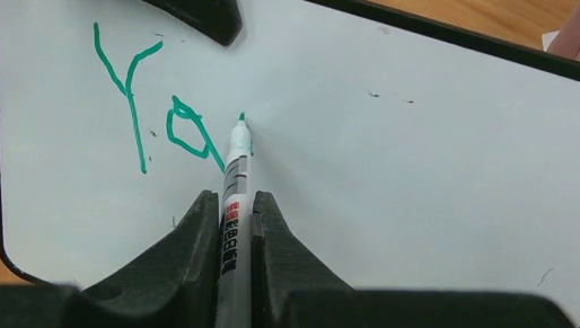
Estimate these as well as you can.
From where the picture was taken, pixel [252, 209] is about 13.0 cm away.
The board at pixel [462, 144] and pixel [277, 271] are 12.3 cm apart.
Pixel [252, 209] and pixel [148, 166] sit about 11.6 cm from each other.
The distance from the camera to the grey marker at pixel [234, 212] comes out to 12.6 cm.
The board at pixel [462, 144] has a depth from the camera of 18.7 cm.
Pixel [148, 166] sits 23.0 cm from the camera.
Relative to the camera, pixel [441, 161] sits at a depth of 19.2 cm.
